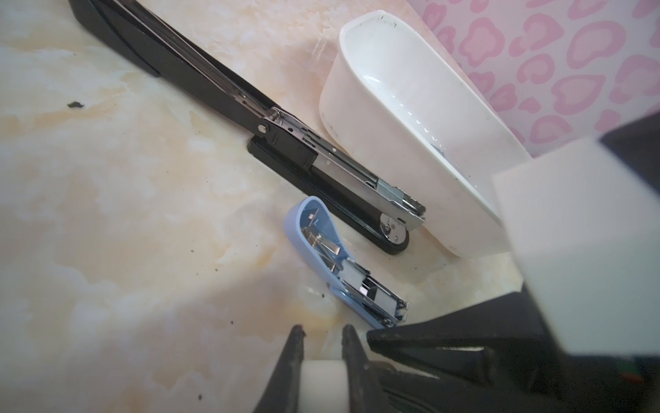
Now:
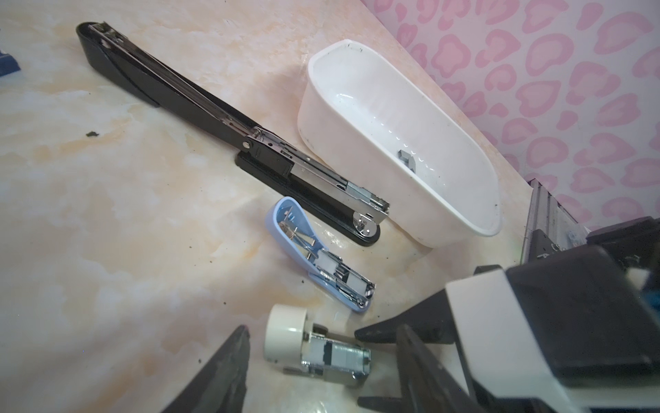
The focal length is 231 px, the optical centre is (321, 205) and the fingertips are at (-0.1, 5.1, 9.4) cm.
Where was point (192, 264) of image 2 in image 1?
[193, 273]
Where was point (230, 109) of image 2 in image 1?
[244, 85]
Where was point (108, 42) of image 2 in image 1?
out of view
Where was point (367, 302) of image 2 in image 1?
[397, 322]
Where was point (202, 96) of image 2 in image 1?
[212, 66]
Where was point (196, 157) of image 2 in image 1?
[201, 140]
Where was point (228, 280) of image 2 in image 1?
[236, 293]
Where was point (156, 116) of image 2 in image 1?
[156, 87]
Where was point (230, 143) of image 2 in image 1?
[243, 125]
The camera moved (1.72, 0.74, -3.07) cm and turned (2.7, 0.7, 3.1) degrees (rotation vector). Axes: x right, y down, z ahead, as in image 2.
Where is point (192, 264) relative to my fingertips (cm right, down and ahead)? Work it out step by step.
Match in image 1: (193, 273)
Lens distortion: small
Without the rotation = (193, 273) rotated by (-2.7, -0.7, -3.1) degrees = (191, 293)
Parallax in y = 293 - 264 = 29 px
Pixels from centre = 293 - 205 = 88 px
Depth = (focal length * move down - pixels from centre * move ahead) / parallax = (231 * 0.74 - 88 * (-3.07)) / 29 = (170.94 - (-270.16)) / 29 = 441.1 / 29 = 15.2 cm
Right of the camera ≈ -8.5 cm
Down from the camera ≈ 3.6 cm
From the fingertips = (right, down, depth) - fingertips = (-8.5, 3.6, 15.2) - (-0.1, 5.1, 9.4) = (-8.4, -1.5, 5.8) cm
Is that point where the fingertips would close? no
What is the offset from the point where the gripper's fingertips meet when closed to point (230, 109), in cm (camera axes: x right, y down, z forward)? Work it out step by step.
Match in image 1: (244, 85)
Lens distortion: small
Without the rotation = (244, 85) rotated by (-2.7, -0.7, -3.1) degrees = (237, 102)
Parallax in x = 237 - 230 = 7 px, too small to triangulate
Depth ≈ 19.6 cm
Right of the camera ≈ -7.7 cm
Down from the camera ≈ -7.6 cm
From the fingertips = (right, down, depth) - fingertips = (-7.7, -7.6, 19.6) - (-0.1, 5.1, 9.4) = (-7.6, -12.7, 10.2) cm
Is that point where the fingertips would close? no
